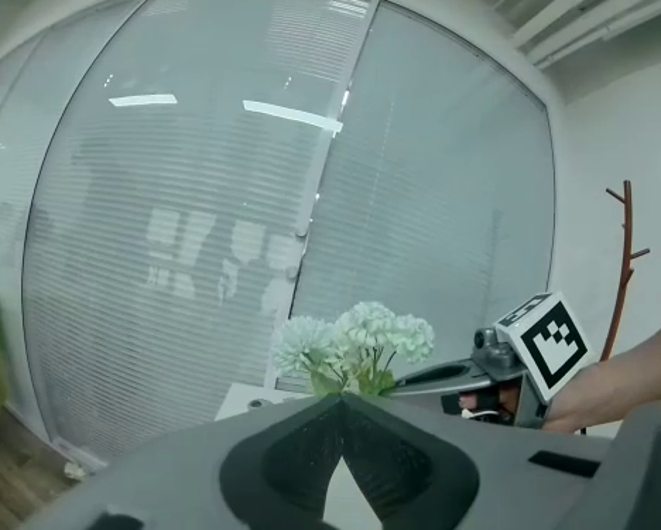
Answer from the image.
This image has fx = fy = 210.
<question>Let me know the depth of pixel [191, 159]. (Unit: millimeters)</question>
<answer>508mm</answer>
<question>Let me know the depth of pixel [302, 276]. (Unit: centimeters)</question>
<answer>56.1cm</answer>
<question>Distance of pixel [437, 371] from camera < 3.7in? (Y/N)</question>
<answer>N</answer>
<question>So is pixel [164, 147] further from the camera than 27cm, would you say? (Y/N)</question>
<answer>Y</answer>
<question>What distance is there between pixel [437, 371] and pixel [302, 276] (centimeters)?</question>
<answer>41.4cm</answer>
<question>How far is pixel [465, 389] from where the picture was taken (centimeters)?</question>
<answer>14.2cm</answer>
